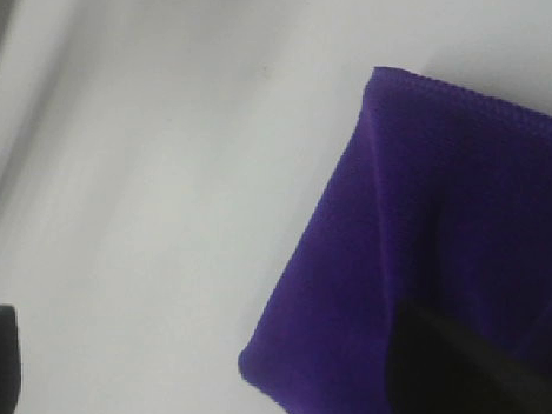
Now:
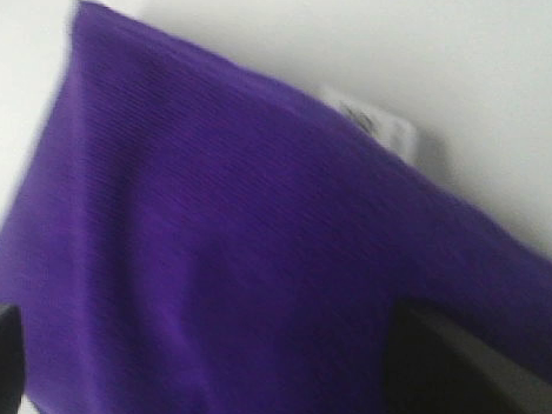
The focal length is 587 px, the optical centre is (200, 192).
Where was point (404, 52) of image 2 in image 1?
out of view
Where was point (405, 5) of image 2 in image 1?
out of view
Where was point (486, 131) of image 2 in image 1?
out of view
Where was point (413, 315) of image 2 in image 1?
on the gripper
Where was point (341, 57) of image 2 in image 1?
out of view
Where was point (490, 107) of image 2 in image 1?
out of view
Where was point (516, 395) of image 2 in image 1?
on the gripper
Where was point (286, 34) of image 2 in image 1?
out of view
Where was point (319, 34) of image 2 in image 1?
out of view
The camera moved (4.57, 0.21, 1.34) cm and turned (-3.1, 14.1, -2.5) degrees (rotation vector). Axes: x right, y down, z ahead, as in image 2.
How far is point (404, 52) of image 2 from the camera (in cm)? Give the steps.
In image 1: out of view, so can't triangulate
Depth ≈ 19.9 cm
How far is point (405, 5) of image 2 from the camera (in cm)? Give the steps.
In image 1: out of view, so can't triangulate
Depth ≈ 20.1 cm
